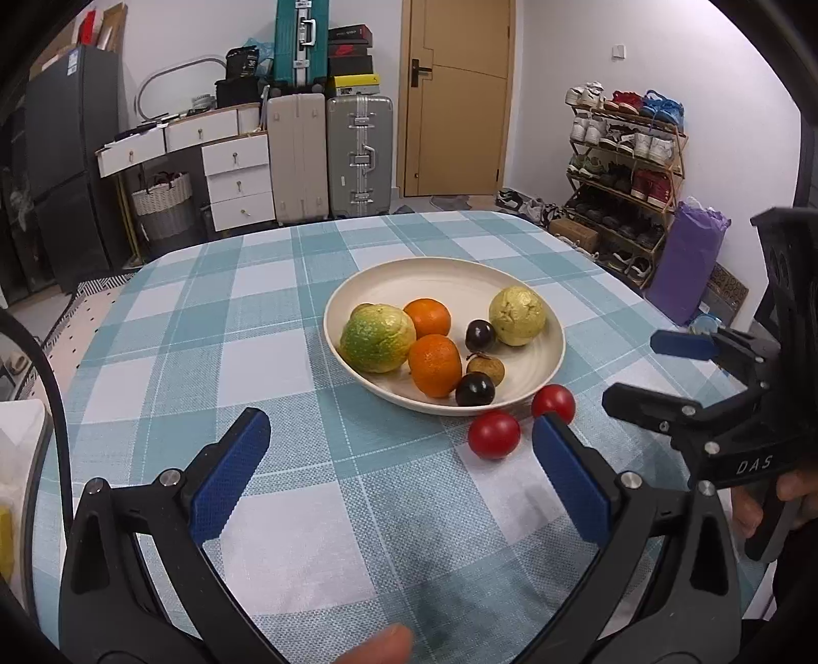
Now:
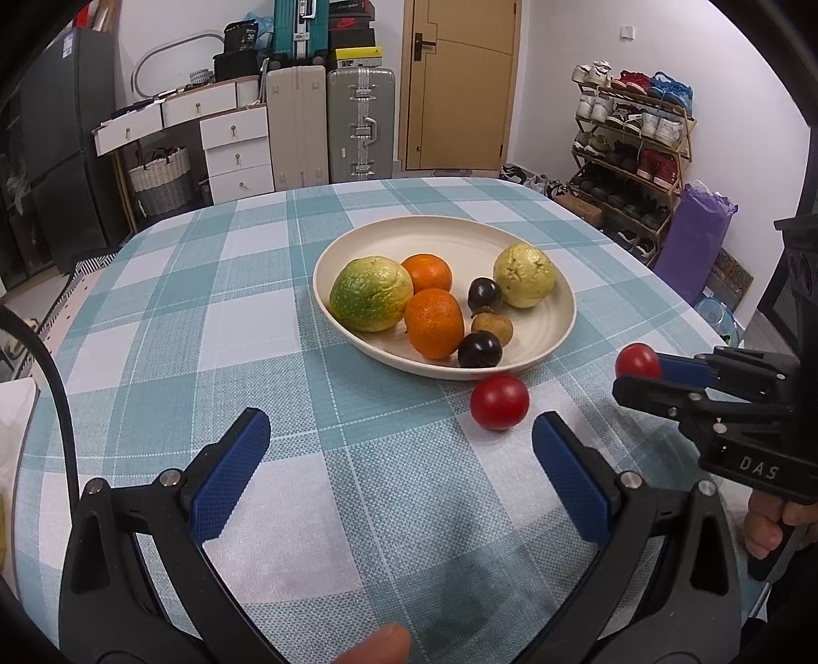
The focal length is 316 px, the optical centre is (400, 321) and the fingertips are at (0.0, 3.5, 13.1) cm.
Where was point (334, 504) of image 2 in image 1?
[350, 526]
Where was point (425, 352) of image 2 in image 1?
[427, 391]
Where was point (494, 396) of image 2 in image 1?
[488, 430]
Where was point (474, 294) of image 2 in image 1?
[471, 335]
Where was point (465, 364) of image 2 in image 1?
[462, 402]
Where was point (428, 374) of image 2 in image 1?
[430, 411]
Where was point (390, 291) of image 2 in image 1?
[396, 338]
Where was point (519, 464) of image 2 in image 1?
[512, 489]
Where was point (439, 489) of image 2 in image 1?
[441, 511]
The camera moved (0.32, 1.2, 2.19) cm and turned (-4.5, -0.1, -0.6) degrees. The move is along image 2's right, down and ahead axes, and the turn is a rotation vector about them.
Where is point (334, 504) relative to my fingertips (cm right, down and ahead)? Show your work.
Same point in image 1: (350, 526)
Lens distortion: noticeable, but triangulation still works here
Corrected for the turn = (350, 526) rotated by (4.5, 0.1, 0.6) degrees = (351, 492)
Shift in x = 351 - 334 = 17 px
Pixels from centre = 351 - 400 = -49 px
Depth = (focal length * move right - pixels from centre * move ahead) / shift = (316 * 0.32 - (-49) * 2.19) / 17 = (101.12 - (-107.31)) / 17 = 208.43 / 17 = 12.3 cm
Right of the camera ~ -3.0 cm
Down from the camera ~ 8.3 cm
Offset = (right, down, depth) - fingertips = (-3.0, 8.3, 12.3) - (0.0, 3.5, 13.1) = (-3.0, 4.8, -0.8) cm
If I closed now, would that point be between the fingertips? no
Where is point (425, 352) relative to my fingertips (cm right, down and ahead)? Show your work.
Same point in image 1: (427, 391)
Lens distortion: too large to triangulate
Estimated depth ~ 17.9 cm
Right of the camera = (x - centre x) * depth / focal length = (425 - 400) * 17.9 / 316 = 1.4 cm
Down from the camera = (y - centre y) * depth / focal length = (352 - 321) * 17.9 / 316 = 1.8 cm
Offset = (right, down, depth) - fingertips = (1.4, 1.8, 17.9) - (0.0, 3.5, 13.1) = (1.4, -1.7, 4.8) cm
If I closed now, would that point be between the fingertips? no
